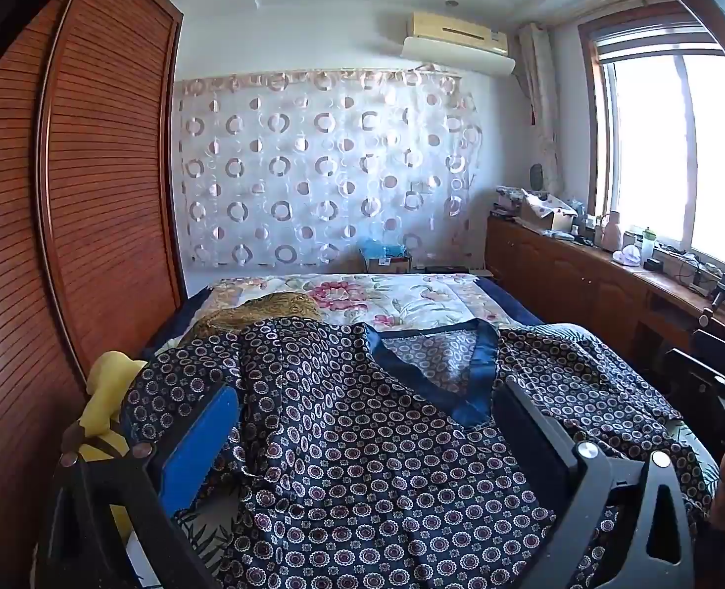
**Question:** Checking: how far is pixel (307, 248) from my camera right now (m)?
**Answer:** 2.142 m

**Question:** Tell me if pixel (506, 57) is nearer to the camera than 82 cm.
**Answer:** No

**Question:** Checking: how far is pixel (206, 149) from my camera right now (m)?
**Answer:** 1.786 m

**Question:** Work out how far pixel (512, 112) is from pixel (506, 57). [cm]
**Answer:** 50.1 cm

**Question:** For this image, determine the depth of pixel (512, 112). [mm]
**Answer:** 1918 mm

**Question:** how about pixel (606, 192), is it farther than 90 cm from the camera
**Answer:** Yes

